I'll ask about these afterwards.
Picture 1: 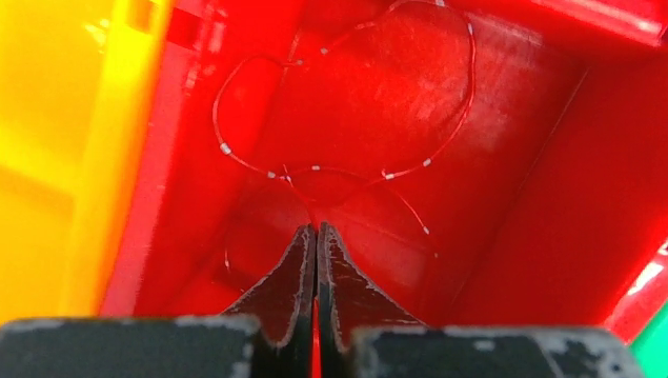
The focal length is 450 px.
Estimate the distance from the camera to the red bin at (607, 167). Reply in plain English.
Depth: 0.120 m.
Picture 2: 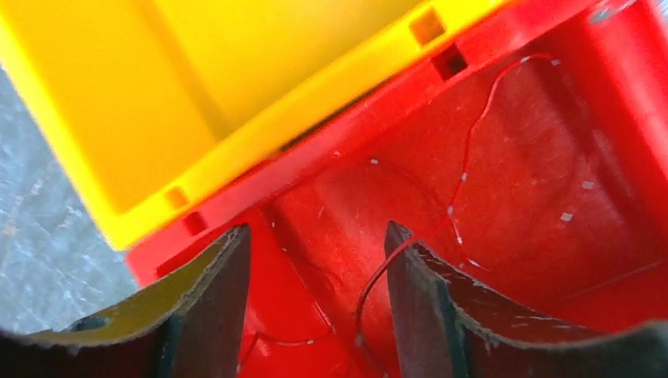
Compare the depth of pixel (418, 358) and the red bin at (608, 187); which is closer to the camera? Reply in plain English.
pixel (418, 358)
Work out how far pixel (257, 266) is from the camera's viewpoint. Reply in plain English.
Somewhere near 0.194 m.
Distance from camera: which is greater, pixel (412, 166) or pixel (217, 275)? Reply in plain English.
That's pixel (412, 166).
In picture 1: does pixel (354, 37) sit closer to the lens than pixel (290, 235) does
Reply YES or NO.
YES
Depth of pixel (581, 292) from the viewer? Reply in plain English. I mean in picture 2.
About 0.184 m from the camera.
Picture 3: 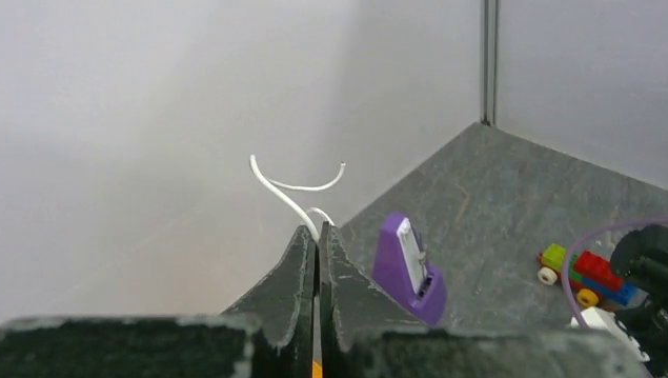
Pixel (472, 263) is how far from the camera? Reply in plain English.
0.803 m from the camera.
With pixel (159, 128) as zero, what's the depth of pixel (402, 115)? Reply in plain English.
Pixel (402, 115) is farther by 0.319 m.
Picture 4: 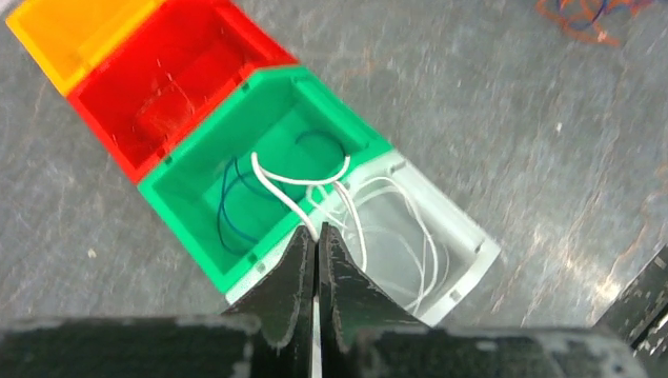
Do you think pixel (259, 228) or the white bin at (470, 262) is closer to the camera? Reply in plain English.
Pretty sure it's the white bin at (470, 262).
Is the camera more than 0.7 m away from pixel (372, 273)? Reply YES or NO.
NO
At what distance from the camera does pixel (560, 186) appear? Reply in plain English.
The depth is 0.398 m.
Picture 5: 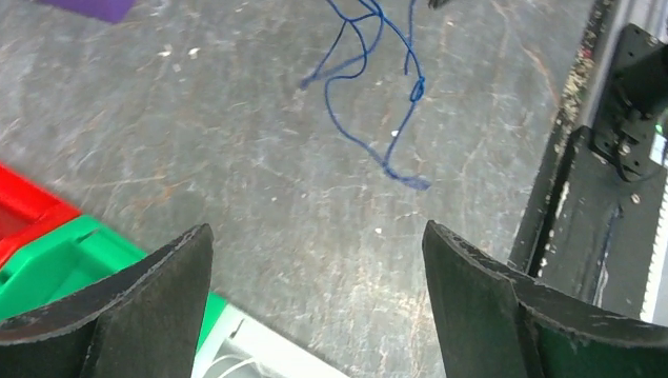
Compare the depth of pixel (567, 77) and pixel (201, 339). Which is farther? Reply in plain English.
I think pixel (567, 77).
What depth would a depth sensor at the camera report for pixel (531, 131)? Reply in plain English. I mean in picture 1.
I'd say 0.163 m.
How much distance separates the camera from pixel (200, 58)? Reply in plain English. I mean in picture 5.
0.410 m or so.
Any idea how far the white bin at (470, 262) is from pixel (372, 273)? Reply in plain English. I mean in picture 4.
0.089 m or so.
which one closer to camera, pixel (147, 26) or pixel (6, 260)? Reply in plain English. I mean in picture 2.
The closer one is pixel (147, 26).
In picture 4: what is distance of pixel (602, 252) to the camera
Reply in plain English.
Close to 0.382 m.
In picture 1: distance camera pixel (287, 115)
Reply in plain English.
The camera is 0.173 m from pixel (287, 115).
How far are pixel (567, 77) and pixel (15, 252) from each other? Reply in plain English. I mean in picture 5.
Estimated: 0.554 m.
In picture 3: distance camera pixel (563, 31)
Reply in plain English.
Depth: 0.864 m.
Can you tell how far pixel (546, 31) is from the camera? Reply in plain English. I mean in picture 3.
It's 0.888 m away.
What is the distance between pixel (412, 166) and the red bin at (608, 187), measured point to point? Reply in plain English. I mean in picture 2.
I get 0.074 m.
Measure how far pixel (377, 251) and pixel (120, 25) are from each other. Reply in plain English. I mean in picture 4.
Around 0.383 m, point to point.
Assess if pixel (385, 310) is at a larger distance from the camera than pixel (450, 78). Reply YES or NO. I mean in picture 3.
NO
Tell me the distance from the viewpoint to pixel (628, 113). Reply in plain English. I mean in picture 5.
The camera is 0.514 m from pixel (628, 113).
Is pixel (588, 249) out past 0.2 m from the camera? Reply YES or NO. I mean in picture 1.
NO
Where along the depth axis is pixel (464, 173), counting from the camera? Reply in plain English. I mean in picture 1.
About 0.172 m.
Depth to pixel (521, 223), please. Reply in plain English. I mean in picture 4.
Around 0.397 m.
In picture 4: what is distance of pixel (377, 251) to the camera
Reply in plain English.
Approximately 0.407 m.
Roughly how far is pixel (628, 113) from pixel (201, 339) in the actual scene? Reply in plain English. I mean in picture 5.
Best guess: 0.509 m.
